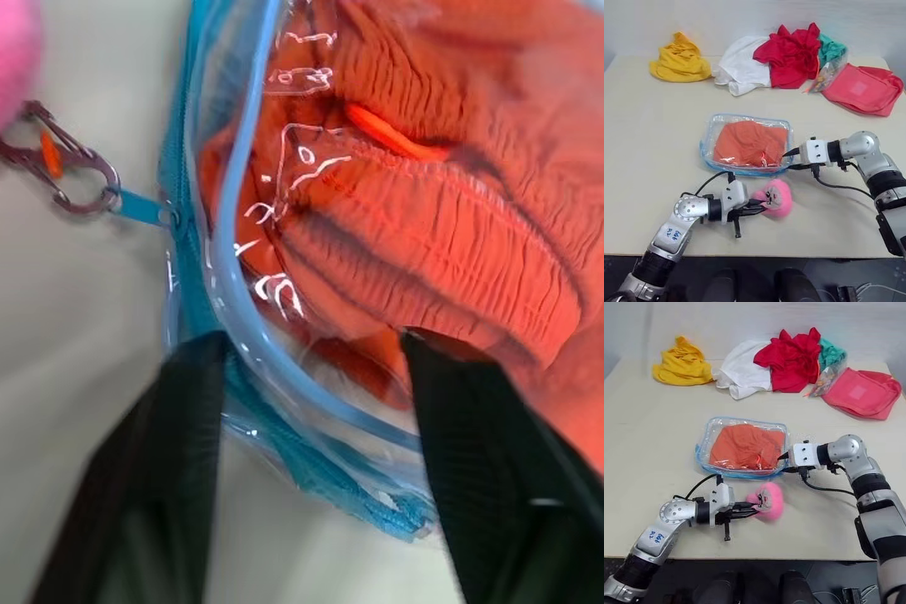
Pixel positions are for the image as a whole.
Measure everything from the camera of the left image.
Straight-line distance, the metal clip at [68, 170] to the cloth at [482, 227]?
Around 11.0 centimetres.
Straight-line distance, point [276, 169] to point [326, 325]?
Around 3.8 centimetres.
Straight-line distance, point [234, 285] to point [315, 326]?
Around 3.1 centimetres.
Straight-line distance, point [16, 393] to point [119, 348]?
Around 2.5 centimetres.
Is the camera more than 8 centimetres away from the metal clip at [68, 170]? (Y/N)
Y.
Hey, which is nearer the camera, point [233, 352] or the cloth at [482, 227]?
Point [233, 352].
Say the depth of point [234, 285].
Around 9.1 centimetres.
